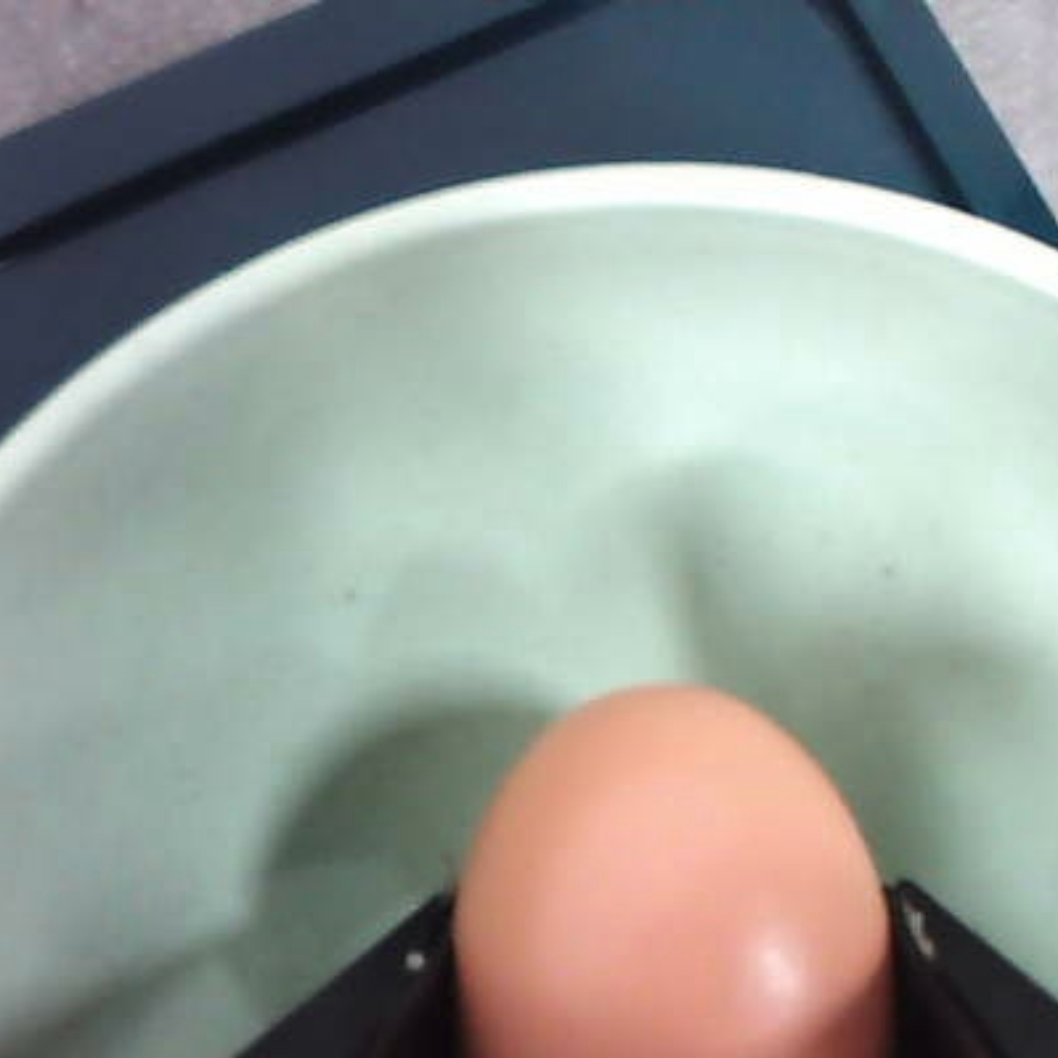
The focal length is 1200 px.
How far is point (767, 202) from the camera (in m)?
0.098
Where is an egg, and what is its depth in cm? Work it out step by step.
Position in the image: (672, 913)
Edge pixels: (460, 979), (889, 979)
Size in pixels = 889 - 460 = 429 px
Actual size: about 3.9 cm
Depth = focal length * actual size / size in pixels = 1200 * 3.9 / 429 = 10.9 cm
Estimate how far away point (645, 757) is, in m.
0.112
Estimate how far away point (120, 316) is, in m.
0.151
